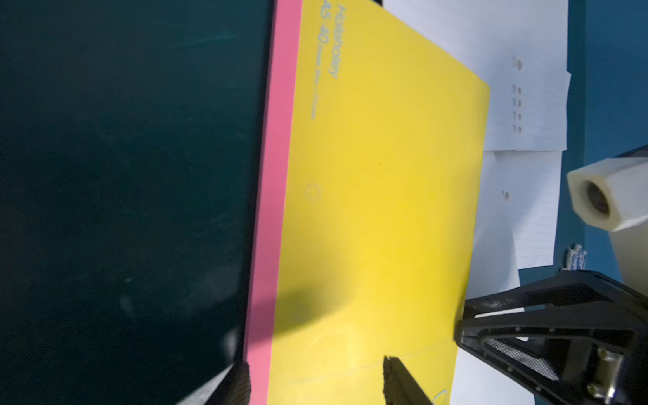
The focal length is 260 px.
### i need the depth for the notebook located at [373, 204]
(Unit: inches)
5

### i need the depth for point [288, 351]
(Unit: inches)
4

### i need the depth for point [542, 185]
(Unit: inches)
11

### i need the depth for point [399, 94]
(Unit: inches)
5

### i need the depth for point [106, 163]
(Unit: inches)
3

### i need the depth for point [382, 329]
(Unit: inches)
6

